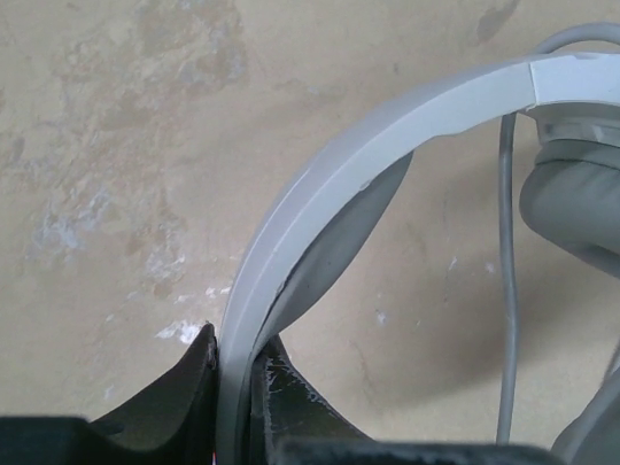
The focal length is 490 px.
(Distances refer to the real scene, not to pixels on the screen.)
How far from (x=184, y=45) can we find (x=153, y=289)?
0.171 m

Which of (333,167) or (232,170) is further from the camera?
(232,170)

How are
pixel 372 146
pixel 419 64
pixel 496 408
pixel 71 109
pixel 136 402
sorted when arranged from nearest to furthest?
1. pixel 136 402
2. pixel 372 146
3. pixel 496 408
4. pixel 419 64
5. pixel 71 109

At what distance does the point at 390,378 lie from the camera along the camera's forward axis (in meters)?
0.305

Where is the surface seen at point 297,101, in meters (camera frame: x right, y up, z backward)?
(-0.009, 0.086, -0.328)

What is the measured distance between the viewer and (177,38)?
1.124ft

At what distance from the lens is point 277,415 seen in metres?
0.080

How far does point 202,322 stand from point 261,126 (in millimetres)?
135

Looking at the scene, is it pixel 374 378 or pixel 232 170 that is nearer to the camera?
pixel 374 378

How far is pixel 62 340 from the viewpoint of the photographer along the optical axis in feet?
1.094

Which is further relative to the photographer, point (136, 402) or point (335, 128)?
point (335, 128)

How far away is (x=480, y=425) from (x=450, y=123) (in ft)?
0.801

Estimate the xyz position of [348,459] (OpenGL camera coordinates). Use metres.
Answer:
(0.003, -0.015, -0.033)

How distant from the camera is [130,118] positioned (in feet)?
1.121

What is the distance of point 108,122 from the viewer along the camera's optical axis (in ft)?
1.127

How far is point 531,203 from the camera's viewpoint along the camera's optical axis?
0.484 ft

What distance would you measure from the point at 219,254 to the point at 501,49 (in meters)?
0.217

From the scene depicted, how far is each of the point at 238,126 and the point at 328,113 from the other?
0.200 feet

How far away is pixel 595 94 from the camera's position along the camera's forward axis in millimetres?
112

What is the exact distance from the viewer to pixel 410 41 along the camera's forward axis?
12.68 inches

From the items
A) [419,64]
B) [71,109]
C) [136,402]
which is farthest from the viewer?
[71,109]

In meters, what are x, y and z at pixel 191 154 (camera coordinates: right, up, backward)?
(-0.082, 0.053, -0.334)

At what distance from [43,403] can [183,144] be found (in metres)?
0.209
